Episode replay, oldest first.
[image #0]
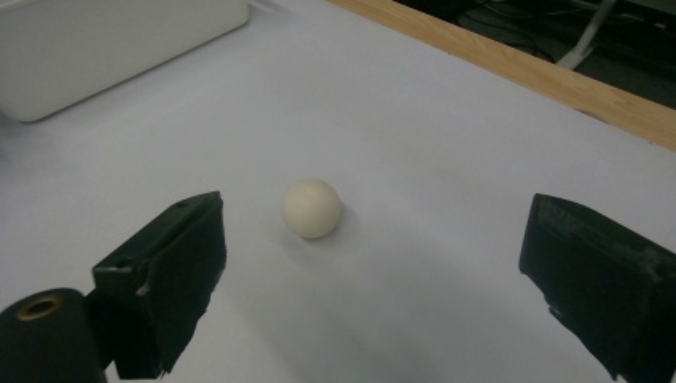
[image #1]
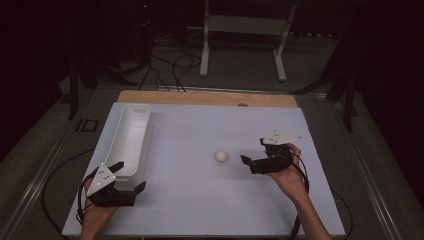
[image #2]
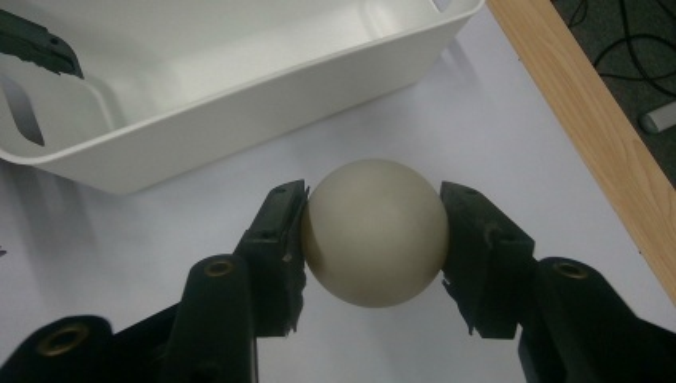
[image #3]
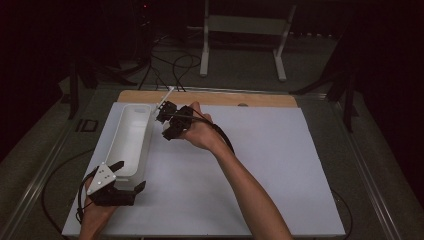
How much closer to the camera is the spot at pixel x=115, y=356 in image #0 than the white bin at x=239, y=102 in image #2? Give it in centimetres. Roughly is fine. 12cm.
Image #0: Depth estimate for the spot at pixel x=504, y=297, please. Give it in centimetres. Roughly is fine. 22cm.
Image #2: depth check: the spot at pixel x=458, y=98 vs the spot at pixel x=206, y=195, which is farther The spot at pixel x=458, y=98.
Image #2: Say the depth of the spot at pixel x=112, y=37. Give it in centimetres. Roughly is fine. 22cm.
